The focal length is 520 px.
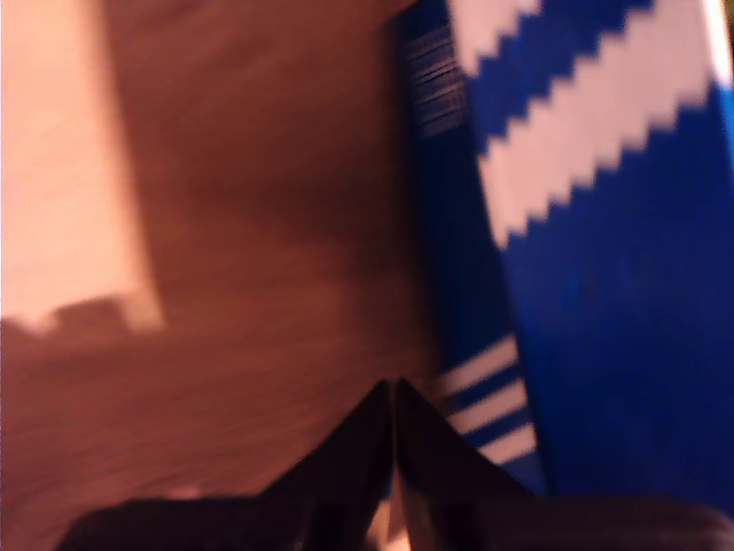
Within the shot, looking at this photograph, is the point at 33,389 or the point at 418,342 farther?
the point at 418,342

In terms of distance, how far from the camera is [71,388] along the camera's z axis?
0.637 ft

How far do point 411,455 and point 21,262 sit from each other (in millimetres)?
173

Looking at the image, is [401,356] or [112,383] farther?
[401,356]

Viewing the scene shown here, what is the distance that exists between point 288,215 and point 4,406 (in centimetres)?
15.3

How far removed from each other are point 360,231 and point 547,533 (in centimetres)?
25.9

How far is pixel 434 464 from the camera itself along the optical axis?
0.089 meters

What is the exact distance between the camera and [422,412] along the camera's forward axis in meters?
0.110

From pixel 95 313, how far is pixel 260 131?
0.129 meters

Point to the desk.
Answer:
(231, 288)

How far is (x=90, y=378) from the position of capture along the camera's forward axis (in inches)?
7.86

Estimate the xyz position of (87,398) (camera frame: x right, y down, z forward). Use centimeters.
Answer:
(-11.0, 4.3, 19.7)

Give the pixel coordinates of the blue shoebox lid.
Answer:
(596, 230)

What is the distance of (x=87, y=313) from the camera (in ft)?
0.673

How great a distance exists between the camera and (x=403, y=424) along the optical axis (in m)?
0.106

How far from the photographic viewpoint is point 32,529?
174 mm

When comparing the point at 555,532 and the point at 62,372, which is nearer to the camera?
the point at 555,532

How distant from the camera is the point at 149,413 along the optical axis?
0.698 feet

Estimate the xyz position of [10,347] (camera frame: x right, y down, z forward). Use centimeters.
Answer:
(-13.0, 2.2, 18.4)
